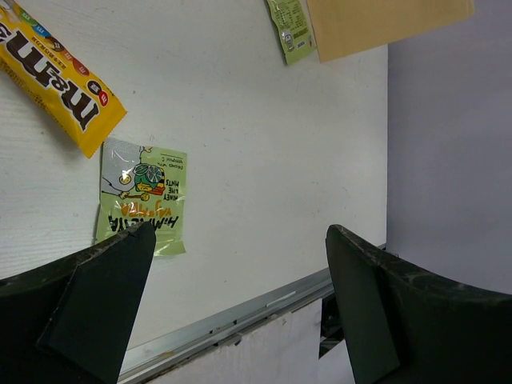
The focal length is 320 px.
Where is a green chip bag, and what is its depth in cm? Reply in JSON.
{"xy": [142, 178], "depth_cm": 29.6}
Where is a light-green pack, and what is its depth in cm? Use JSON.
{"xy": [296, 36], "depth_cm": 46.9}
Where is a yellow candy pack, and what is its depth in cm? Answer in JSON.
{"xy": [59, 83], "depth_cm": 22.4}
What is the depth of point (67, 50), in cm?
25.1
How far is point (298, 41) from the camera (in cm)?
47.4
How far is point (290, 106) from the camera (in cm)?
47.6
